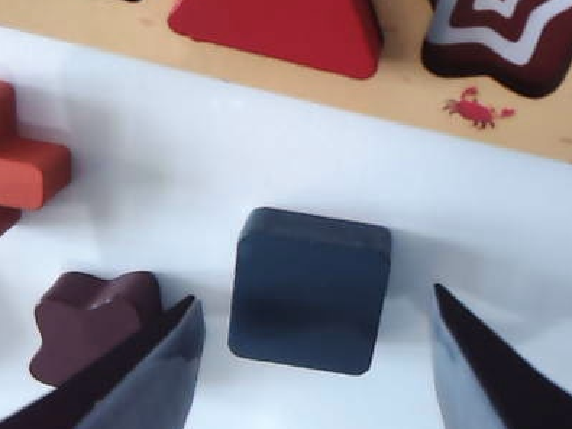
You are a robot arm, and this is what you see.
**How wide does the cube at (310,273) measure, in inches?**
1.2 inches

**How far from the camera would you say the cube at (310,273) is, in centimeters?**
13.5 centimeters

